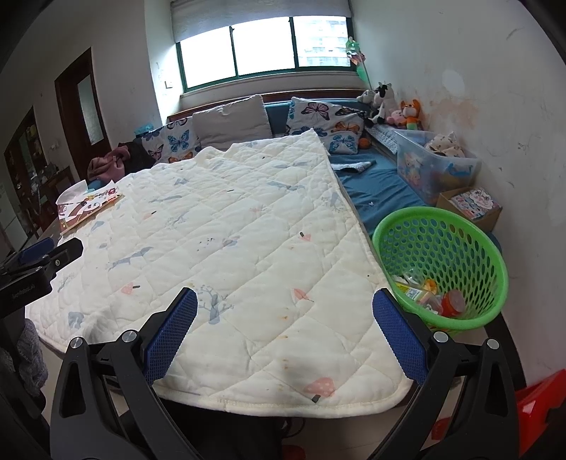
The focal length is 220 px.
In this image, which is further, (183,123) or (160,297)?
(183,123)

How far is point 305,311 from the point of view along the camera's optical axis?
0.697ft

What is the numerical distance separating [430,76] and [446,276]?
3.976 ft

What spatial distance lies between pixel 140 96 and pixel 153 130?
398mm

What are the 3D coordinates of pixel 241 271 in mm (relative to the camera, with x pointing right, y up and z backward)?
(-55, -54, -265)

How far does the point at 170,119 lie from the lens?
5.920ft

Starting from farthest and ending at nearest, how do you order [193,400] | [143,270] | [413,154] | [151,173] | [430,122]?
1. [430,122]
2. [413,154]
3. [151,173]
4. [143,270]
5. [193,400]

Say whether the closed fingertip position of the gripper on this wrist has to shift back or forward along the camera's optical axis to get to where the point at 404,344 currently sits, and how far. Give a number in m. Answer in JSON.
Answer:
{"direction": "back", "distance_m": 0.058}

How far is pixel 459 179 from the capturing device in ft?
2.34

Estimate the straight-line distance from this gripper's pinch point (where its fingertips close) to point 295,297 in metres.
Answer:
0.11

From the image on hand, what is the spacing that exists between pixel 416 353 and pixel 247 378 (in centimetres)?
15.4

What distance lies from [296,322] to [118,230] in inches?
17.13

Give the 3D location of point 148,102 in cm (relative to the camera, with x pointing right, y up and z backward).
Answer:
(-130.5, 120.3, -152.6)

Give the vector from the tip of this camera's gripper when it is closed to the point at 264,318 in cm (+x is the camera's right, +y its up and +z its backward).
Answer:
(-2.2, -5.6, -8.1)

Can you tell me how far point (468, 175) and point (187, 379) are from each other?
1.14 meters

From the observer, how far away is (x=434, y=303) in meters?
0.25

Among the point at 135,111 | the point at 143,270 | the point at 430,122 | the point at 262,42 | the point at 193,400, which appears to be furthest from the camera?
the point at 262,42

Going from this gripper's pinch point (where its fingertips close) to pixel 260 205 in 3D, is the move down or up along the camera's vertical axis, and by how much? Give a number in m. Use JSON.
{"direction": "up", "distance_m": 0.076}

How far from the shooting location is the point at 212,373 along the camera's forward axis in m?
0.16

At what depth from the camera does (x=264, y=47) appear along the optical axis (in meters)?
1.83

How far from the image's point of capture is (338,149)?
4.601ft

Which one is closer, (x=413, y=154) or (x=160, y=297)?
(x=160, y=297)

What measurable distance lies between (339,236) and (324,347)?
159mm

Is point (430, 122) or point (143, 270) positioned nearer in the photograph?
point (143, 270)

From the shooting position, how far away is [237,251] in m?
0.29

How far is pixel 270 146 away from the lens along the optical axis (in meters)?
0.62

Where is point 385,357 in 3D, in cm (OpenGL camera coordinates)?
(9.2, -11.8, -15.8)
